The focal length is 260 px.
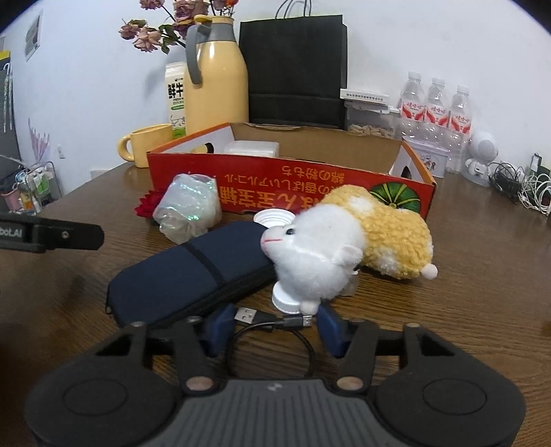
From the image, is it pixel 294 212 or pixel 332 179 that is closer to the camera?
pixel 332 179

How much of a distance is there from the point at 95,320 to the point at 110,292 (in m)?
0.036

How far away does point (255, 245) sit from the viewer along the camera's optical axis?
0.188 meters

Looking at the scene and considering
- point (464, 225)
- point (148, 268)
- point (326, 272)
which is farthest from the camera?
point (464, 225)

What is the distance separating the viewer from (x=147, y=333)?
80 millimetres

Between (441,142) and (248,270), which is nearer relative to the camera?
(248,270)

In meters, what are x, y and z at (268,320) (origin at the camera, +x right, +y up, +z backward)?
(-0.005, -0.046, -0.159)

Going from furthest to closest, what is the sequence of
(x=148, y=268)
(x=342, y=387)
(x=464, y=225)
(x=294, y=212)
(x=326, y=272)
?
(x=464, y=225)
(x=294, y=212)
(x=148, y=268)
(x=326, y=272)
(x=342, y=387)

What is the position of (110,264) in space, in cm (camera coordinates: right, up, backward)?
(-16.0, -1.6, -21.1)

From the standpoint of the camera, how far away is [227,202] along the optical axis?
0.911ft

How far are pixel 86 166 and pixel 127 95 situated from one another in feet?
1.836

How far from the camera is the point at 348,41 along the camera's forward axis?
0.458m

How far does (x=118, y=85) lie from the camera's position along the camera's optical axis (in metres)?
0.729

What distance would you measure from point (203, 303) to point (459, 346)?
0.181 metres

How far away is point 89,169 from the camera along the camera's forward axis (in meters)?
1.056

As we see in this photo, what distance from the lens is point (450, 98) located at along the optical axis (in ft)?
1.411

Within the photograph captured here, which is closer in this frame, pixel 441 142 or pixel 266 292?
pixel 266 292

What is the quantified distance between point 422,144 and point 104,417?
0.580 metres

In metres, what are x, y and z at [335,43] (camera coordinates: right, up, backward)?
(0.121, 0.417, -0.388)

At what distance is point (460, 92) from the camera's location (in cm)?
40.0

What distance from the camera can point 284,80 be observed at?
484 mm

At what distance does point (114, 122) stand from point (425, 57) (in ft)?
3.720

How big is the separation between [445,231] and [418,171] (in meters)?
0.084
